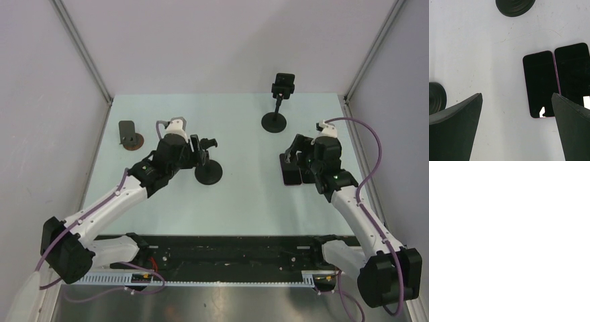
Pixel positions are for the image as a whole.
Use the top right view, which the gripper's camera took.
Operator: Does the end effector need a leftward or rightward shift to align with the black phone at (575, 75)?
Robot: right
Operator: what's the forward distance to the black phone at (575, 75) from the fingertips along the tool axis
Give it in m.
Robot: 0.099 meters
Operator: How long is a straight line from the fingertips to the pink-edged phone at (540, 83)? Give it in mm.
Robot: 151 millimeters
